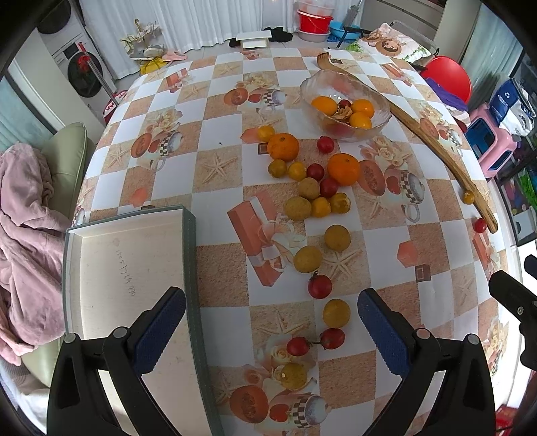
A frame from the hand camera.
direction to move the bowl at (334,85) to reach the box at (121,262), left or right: left
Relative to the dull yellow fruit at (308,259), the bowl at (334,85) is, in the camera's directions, 2.6 in to the right, 9.9 in up and 2.7 in forward.
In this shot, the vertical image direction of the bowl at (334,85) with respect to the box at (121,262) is up.
